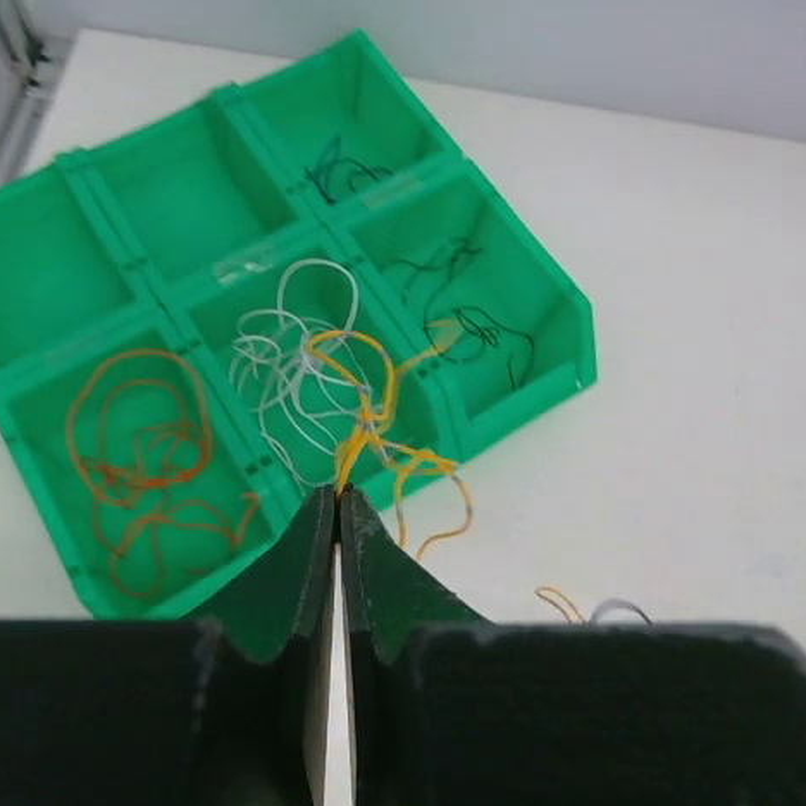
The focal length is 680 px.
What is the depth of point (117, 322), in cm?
42.3
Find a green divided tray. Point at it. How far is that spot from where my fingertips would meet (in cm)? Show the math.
Where the fingertips would meet: pixel (337, 501), depth ~ 14.9 cm
Green divided tray: pixel (159, 233), depth ~ 53.5 cm
Forward = object depth - fingertip depth = 53.5 - 14.9 = 38.6 cm
Right of the fingertips ~ -14.6 cm
Down from the fingertips ~ -16.8 cm
Straight-line distance = sqrt(forward**2 + right**2 + down**2) = sqrt(38.6**2 + (-14.6)**2 + (-16.8)**2) = 44.6 cm
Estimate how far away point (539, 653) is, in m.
0.03
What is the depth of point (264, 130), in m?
0.48
